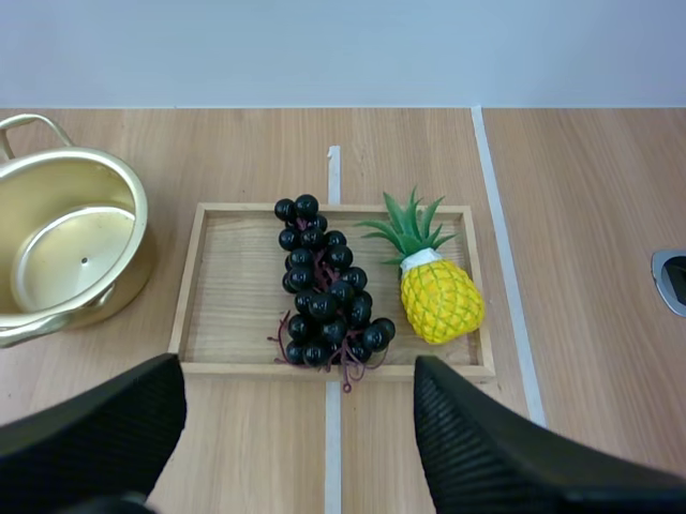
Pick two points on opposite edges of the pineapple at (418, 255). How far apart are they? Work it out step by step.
Real size ~ 12.0 cm
Endpoints: (398, 203), (452, 338)
Size in the image = sqrt((452 - 398)**2 + (338 - 203)**2) = 145 px
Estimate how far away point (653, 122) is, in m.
0.472
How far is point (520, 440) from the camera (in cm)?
6.7
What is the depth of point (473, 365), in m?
0.332
